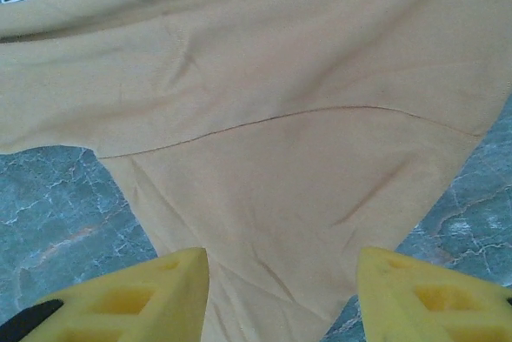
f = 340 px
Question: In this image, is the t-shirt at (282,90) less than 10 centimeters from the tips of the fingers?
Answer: yes

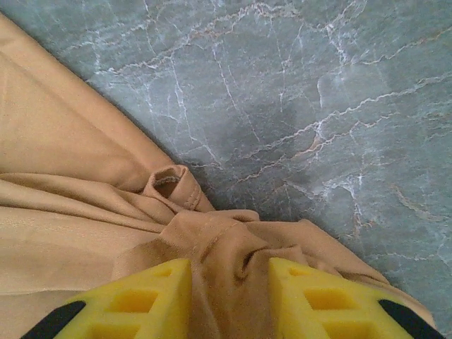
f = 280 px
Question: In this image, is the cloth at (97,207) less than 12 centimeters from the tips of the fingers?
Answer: yes

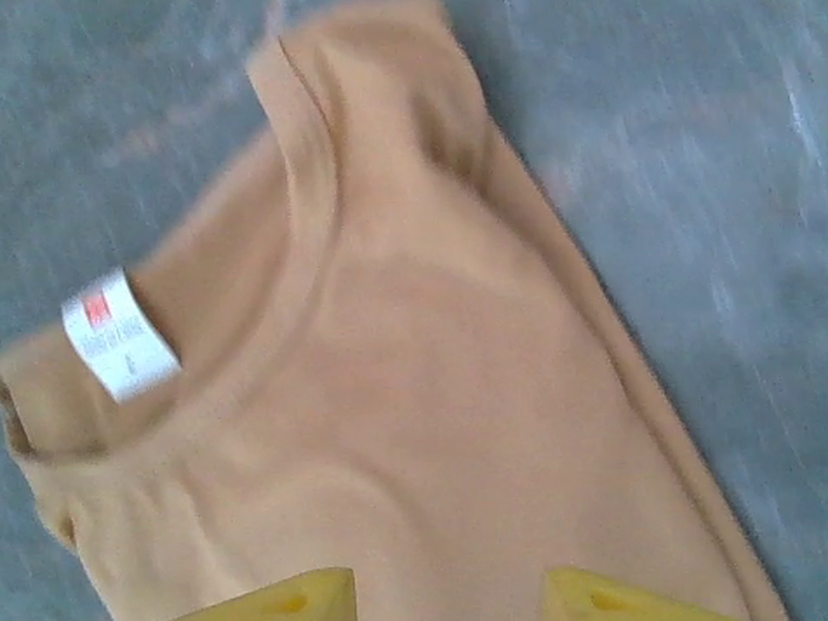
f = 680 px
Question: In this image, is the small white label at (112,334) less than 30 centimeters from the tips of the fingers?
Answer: yes

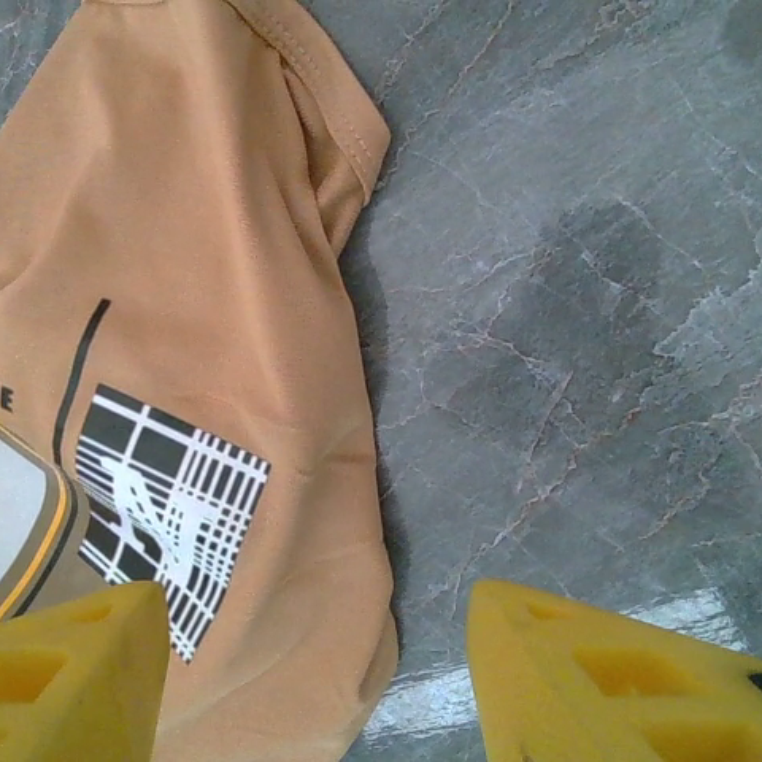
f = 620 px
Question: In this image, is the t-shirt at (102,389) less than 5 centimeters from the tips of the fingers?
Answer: no

